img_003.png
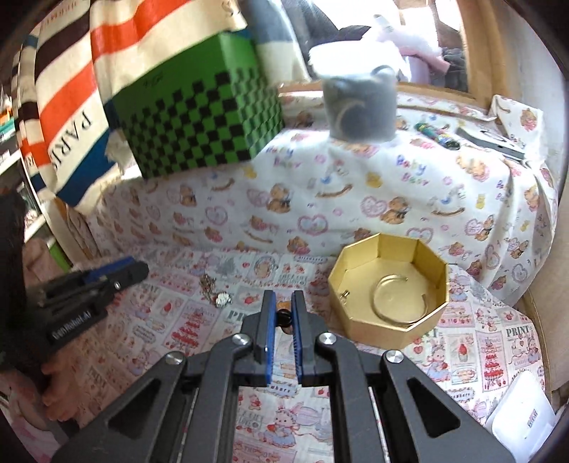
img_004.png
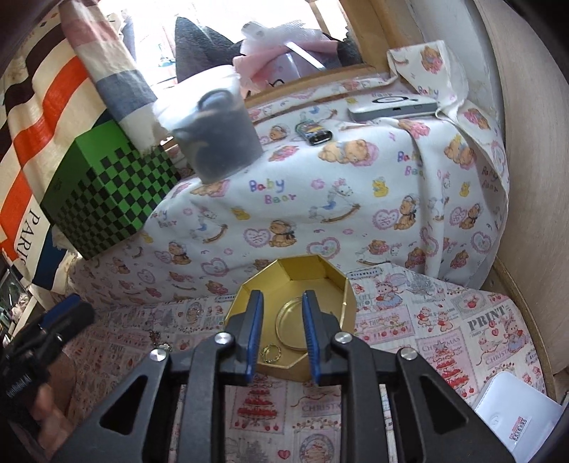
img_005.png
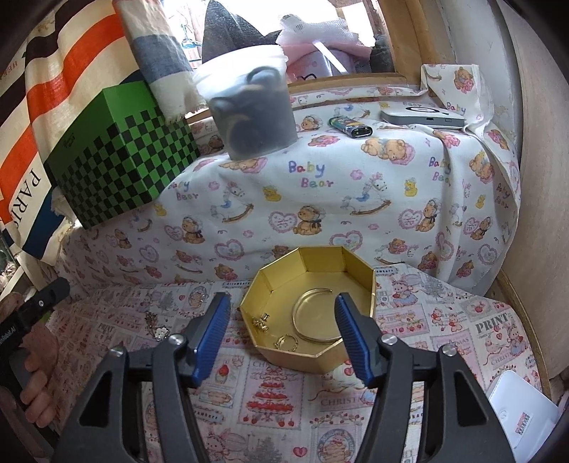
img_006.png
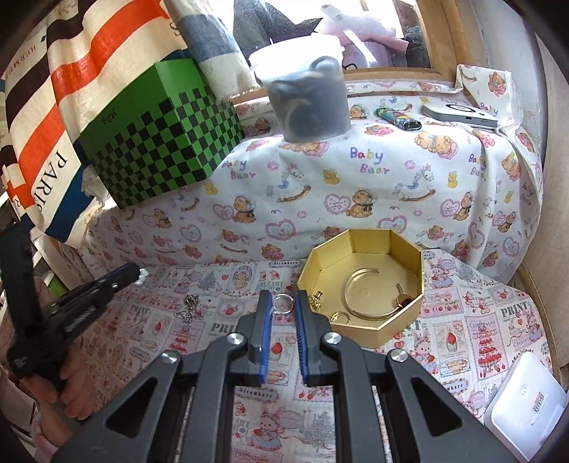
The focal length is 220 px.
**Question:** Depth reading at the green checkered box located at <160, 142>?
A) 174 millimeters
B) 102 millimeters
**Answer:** A

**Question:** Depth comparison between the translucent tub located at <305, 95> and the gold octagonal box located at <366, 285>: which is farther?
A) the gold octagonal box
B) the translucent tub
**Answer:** A

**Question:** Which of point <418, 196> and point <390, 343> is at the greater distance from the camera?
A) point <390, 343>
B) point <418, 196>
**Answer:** B

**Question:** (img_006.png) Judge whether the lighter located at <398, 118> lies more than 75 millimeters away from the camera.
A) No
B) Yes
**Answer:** B

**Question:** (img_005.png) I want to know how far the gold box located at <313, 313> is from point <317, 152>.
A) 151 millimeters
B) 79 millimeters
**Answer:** A

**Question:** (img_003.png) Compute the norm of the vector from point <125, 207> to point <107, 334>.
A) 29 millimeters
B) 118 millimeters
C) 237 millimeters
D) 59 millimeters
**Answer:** C

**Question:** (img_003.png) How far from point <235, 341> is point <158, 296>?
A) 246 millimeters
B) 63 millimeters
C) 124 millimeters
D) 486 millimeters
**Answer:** A

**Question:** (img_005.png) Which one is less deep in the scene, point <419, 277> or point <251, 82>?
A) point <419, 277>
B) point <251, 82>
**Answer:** B

